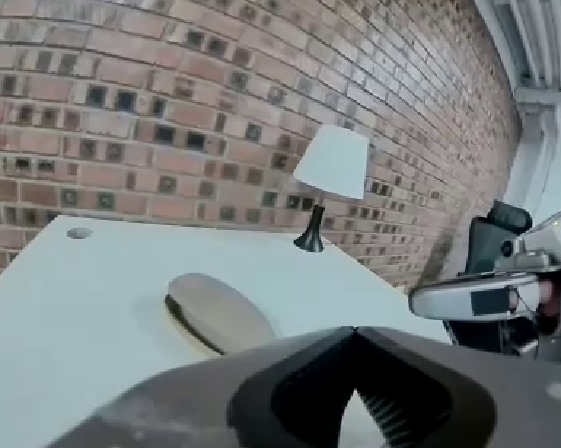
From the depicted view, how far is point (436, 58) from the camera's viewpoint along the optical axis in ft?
2.335

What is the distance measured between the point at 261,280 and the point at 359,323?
0.216 meters

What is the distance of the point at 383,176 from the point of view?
33.23 inches

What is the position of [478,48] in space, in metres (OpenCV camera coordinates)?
(1.185, -1.160, 0.779)

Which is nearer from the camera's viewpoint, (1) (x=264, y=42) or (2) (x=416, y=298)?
(2) (x=416, y=298)

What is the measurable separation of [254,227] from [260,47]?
525 mm

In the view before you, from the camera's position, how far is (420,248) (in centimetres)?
117.3

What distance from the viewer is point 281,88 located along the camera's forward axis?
1.895ft

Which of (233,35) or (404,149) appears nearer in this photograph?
(233,35)

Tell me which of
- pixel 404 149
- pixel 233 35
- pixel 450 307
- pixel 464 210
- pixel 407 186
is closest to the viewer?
pixel 450 307

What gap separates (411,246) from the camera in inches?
44.29

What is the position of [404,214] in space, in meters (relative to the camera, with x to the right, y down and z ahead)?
(0.621, -0.045, 0.990)

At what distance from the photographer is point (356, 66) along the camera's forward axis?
619 mm

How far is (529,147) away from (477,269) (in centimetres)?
202.3

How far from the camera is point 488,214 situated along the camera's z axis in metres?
0.999

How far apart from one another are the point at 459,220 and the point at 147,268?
1.844 metres

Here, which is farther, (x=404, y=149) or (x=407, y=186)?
(x=407, y=186)

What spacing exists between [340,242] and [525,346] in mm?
782

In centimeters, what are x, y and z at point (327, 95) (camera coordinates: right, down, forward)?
(13.1, -41.6, 62.9)

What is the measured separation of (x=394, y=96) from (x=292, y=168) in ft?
1.729

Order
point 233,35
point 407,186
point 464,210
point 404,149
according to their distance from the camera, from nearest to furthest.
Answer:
1. point 233,35
2. point 404,149
3. point 407,186
4. point 464,210

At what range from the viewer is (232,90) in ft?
1.769

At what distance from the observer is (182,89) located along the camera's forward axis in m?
0.497
